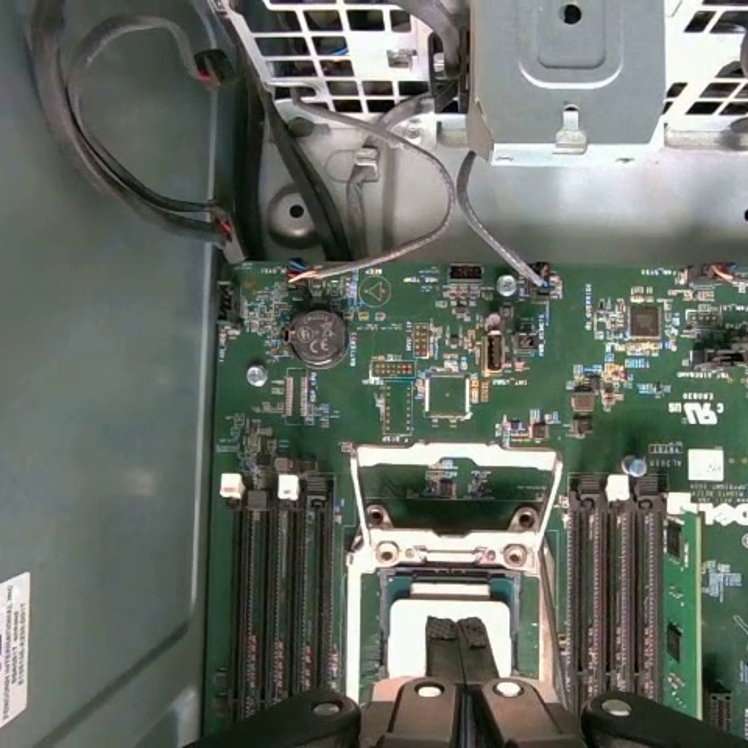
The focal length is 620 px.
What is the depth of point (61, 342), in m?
0.144
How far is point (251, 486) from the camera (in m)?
0.230
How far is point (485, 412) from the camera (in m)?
0.231
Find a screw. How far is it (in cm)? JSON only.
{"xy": [254, 374], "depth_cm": 23.3}
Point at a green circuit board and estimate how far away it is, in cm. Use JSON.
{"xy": [677, 370], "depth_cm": 23.0}
